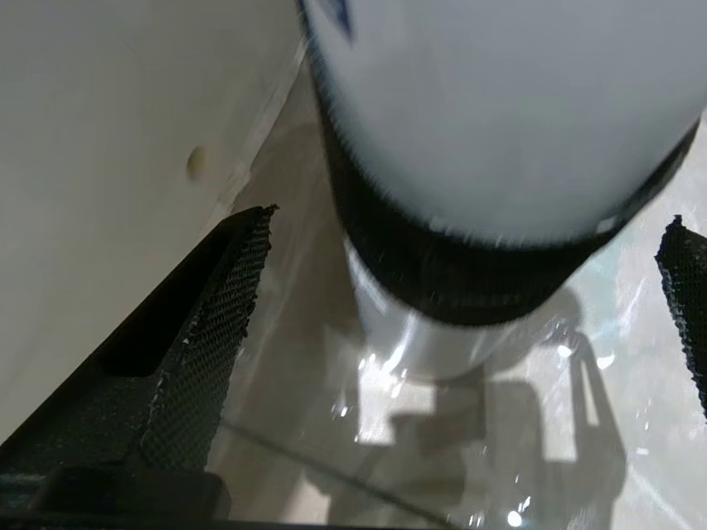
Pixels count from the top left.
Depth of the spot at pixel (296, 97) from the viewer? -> The distance between the lens and the spot at pixel (296, 97) is 295 millimetres.
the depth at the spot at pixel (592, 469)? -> The spot at pixel (592, 469) has a depth from the camera of 215 millimetres.
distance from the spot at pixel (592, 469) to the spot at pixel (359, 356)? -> The segment joining the spot at pixel (592, 469) and the spot at pixel (359, 356) has a length of 112 millimetres.
